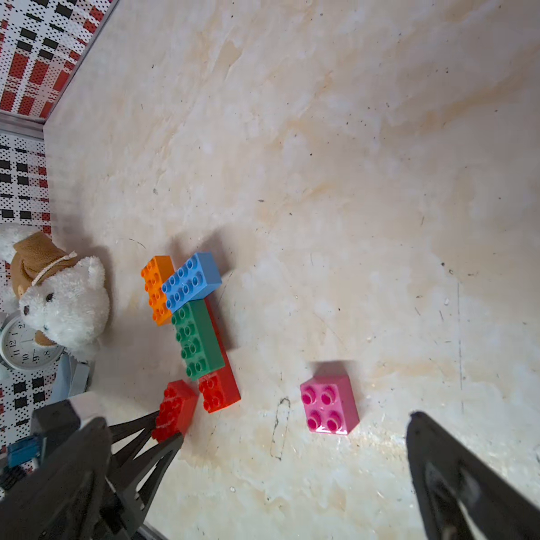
Q: As the image shows it, is the white twin-bell alarm clock left or right of the green studded oblong brick at column 191, row 319?
(1) right (2) left
A: 2
Q: Quick check: is the pink square brick at column 326, row 392 more than 7.6 centimetres wide?
(1) Yes (2) No
A: 2
Q: In camera depth, does carrying the white twin-bell alarm clock to the green studded oblong brick at column 191, row 319 take it farther from the lens or closer to the lens?
(1) closer (2) farther
A: 1
Q: Getting the pink square brick at column 326, row 392 to the white twin-bell alarm clock means moving it which way on screen, right or left?
(1) left (2) right
A: 1
Q: Does the width of the green studded oblong brick at column 191, row 319 fall short of 6.8 centimetres?
(1) No (2) Yes
A: 2
